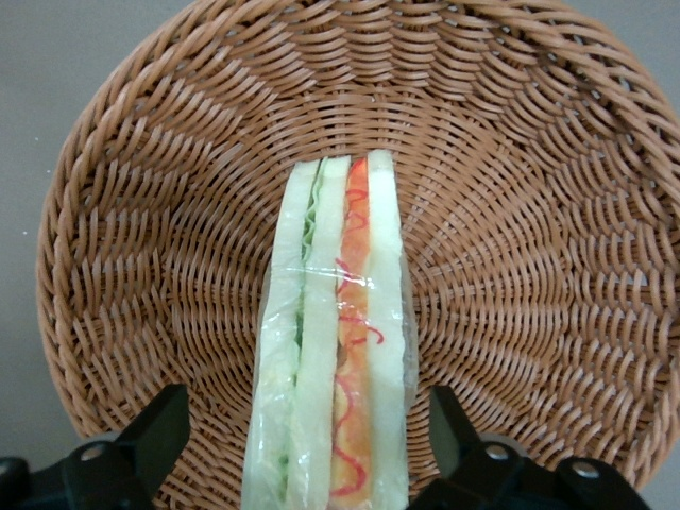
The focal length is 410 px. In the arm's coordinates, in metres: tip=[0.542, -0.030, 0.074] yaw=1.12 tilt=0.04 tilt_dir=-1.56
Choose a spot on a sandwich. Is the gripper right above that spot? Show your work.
Sandwich: pixel (335, 360)
Going straight down, the gripper lands at: (312, 392)
Error right in the image ≈ 0.010 m
Error up in the image ≈ 0.025 m
Image right, in the arm's axes = (cos(yaw), sin(yaw)) = (cos(1.12), sin(1.12)) = (0.436, 0.900)
Image up, in the arm's axes = (-sin(yaw), cos(yaw)) = (-0.900, 0.436)
Move = error right * image right + error up * image up = 0.010 * (0.436, 0.900) + 0.025 * (-0.900, 0.436) = (-0.018, 0.020) m
New position = tip + move = (0.542, -0.030) + (-0.018, 0.020) = (0.524, -0.010) m
Distance to move = sqrt((-0.018)^2 + 0.020^2) = 0.027 m
Lined up (within 0.02 m)? 0.027 >= 0.02, so no
